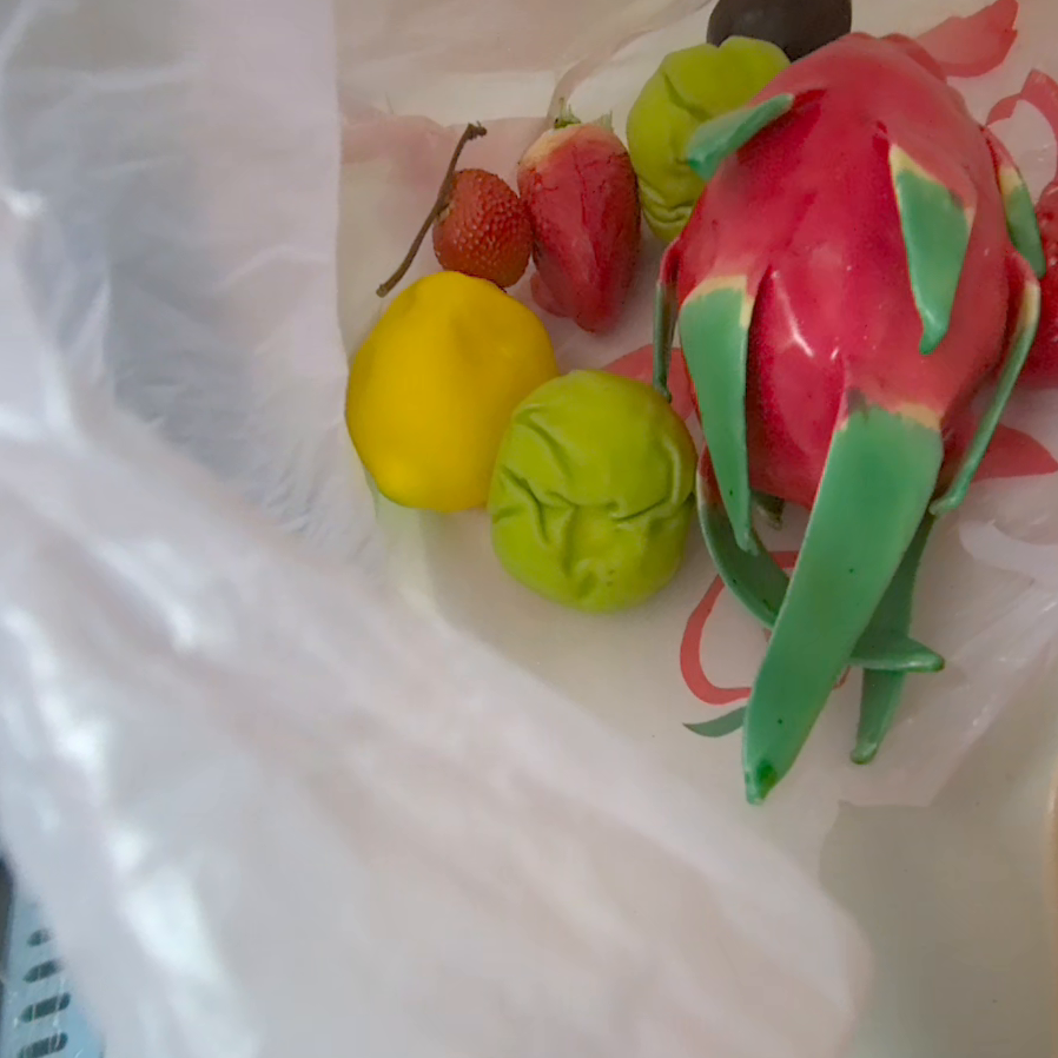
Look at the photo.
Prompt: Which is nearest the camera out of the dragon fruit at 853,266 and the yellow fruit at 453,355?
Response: dragon fruit

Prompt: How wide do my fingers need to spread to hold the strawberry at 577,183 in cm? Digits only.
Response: 3.8

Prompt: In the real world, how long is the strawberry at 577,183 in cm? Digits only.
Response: 8.0

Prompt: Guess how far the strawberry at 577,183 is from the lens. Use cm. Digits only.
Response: 28.4

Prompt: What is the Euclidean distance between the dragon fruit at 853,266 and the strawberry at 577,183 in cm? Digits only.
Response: 14.7

